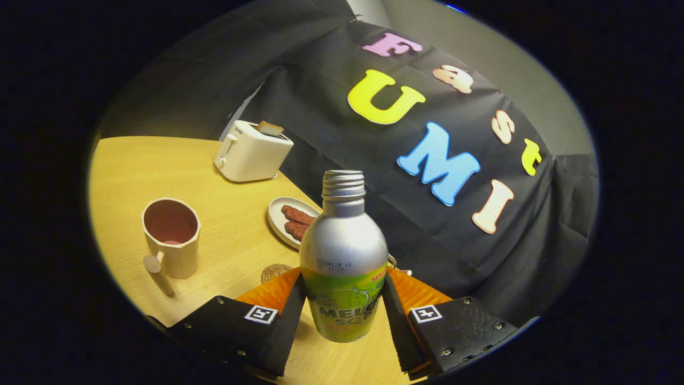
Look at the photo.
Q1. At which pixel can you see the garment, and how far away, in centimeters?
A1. I can't find the garment in this picture.

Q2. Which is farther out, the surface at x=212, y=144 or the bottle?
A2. the surface at x=212, y=144

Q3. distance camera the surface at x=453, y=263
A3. approx. 66.0 cm

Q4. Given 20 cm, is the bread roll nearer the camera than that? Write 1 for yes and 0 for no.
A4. I can't answer that: there isn't a bread roll in the photo.

